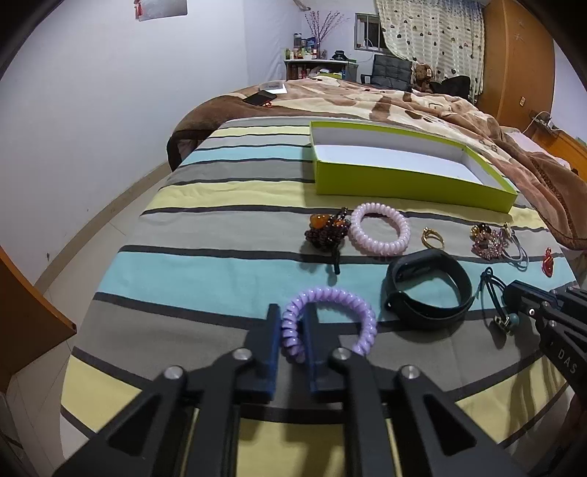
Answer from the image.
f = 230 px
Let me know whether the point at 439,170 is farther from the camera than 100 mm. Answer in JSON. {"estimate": true}
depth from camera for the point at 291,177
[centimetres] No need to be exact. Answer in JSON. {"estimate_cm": 23}
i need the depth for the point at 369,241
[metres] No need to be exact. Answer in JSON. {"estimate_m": 0.16}
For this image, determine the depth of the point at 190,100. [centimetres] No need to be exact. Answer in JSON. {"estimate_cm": 122}
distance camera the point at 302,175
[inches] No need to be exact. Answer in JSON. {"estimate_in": 9}
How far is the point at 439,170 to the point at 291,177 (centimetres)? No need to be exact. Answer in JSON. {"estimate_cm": 21}
